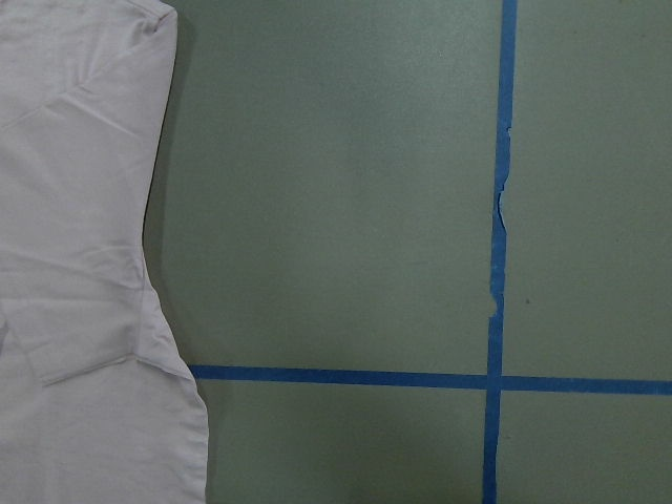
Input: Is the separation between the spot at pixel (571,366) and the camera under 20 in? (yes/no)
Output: Yes
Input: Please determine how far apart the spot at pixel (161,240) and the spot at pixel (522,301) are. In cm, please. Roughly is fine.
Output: 26 cm
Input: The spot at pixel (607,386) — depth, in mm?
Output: 333 mm
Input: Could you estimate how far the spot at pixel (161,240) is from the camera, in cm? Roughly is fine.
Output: 34 cm
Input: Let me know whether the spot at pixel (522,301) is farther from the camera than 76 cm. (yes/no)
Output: No
